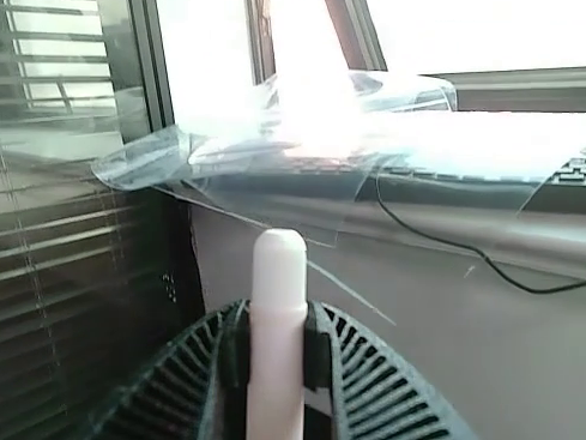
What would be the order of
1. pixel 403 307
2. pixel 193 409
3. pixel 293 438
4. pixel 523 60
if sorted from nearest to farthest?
1. pixel 193 409
2. pixel 293 438
3. pixel 403 307
4. pixel 523 60

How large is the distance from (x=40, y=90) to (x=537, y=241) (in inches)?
18.28

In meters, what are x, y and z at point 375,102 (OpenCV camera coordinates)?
(0.086, -0.122, 0.564)

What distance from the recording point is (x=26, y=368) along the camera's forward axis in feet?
1.870

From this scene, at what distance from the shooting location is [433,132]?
0.480 meters

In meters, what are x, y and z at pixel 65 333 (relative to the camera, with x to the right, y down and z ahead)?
(-0.245, 0.123, 0.589)

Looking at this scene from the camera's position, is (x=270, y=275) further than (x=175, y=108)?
No

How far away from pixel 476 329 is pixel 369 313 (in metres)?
0.101

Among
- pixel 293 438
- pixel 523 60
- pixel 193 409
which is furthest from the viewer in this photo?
pixel 523 60

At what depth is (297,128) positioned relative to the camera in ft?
1.702

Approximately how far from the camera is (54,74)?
538mm

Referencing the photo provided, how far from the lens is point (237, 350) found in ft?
0.393

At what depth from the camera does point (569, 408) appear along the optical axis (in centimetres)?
37.4

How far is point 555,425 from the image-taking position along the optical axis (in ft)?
1.273

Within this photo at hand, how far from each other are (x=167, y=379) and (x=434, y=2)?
0.716 m

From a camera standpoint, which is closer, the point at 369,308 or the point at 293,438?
the point at 293,438

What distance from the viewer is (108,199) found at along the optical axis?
1.953 ft

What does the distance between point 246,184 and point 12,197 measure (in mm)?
247

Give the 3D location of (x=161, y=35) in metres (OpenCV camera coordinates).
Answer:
(-0.136, -0.190, 0.565)

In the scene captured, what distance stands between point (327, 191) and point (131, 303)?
32.2 centimetres

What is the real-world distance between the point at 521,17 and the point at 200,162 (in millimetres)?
446

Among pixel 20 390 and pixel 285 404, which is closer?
pixel 285 404

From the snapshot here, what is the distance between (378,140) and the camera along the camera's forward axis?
0.468 meters
